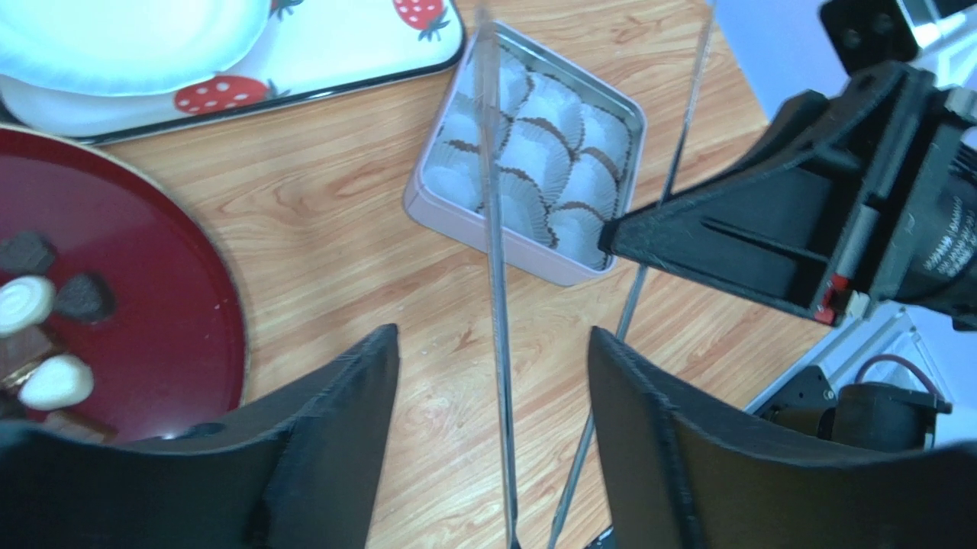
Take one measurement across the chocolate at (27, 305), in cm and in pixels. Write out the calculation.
Physical span ≈ 3.1 cm
Edge pixels: (27, 277), (27, 327)
Span in the image = 327 − 277 = 50 px
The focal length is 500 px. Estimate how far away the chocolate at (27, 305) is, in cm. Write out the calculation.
Depth = focal length × physical span / span in the image = 500 × 3.1 / 50 = 31.0 cm
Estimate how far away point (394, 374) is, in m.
0.144
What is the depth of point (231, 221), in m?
0.367
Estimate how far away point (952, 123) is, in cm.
17.6
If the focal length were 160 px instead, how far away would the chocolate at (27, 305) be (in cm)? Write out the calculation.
Depth = focal length × physical span / span in the image = 160 × 3.1 / 50 = 9.9 cm
